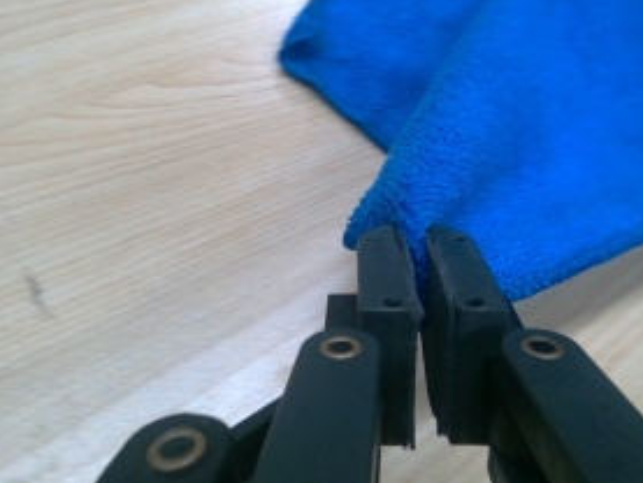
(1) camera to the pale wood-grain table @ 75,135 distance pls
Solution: Looks like 18.4cm.
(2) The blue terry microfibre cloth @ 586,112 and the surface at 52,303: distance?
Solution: It comes to 20.7cm.
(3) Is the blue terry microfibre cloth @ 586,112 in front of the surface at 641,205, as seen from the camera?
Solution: nope
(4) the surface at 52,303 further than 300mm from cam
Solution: nope
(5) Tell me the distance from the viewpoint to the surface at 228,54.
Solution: The surface at 228,54 sits about 21.0cm away.
